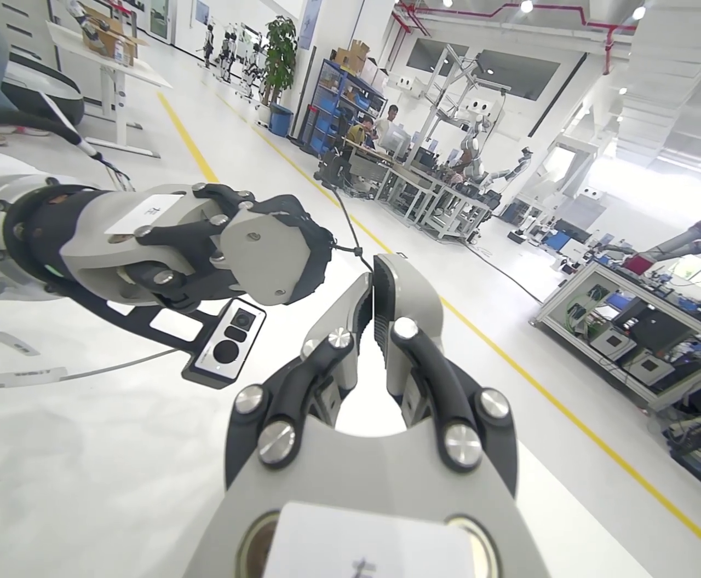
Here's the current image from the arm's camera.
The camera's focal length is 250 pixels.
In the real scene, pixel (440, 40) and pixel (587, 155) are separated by 14.2 feet, point to point.
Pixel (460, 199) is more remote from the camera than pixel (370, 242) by 4.0 feet.
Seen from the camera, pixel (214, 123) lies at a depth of 11.8 feet.
